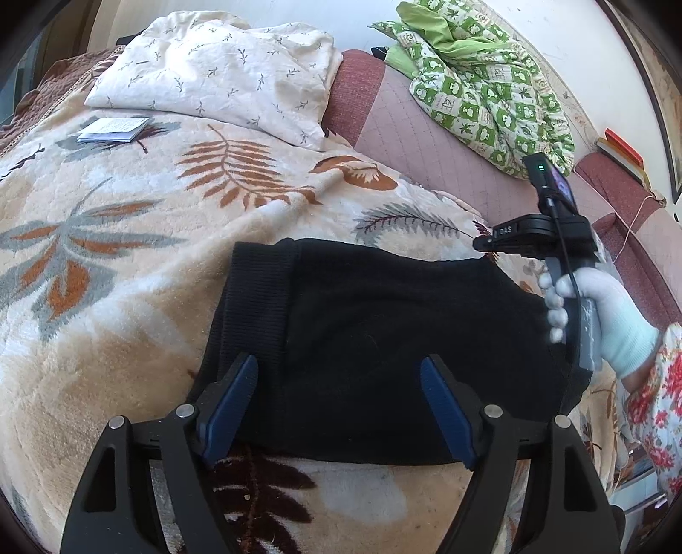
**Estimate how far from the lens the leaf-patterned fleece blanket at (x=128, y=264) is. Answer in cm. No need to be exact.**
12 cm.

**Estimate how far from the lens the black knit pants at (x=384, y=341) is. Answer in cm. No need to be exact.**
16 cm.

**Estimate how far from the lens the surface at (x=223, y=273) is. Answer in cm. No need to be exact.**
14 cm.

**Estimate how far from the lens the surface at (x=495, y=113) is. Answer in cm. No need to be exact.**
36 cm.

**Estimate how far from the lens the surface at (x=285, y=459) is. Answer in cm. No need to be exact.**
10 cm.

